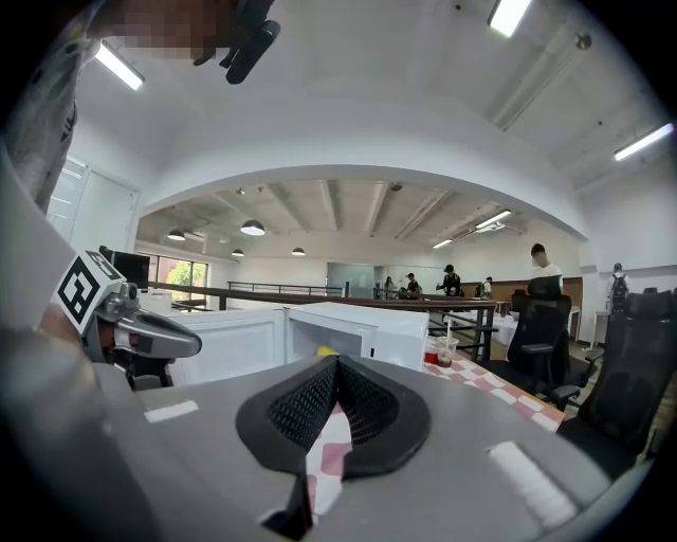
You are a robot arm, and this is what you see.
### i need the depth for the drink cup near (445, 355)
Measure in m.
0.576m

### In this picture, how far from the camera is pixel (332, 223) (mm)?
5149mm

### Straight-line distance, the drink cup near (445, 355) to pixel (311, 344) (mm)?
580mm

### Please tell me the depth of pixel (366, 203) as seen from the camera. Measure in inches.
169.7in

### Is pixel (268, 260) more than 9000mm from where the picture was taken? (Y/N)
N

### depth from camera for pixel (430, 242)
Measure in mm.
5103mm

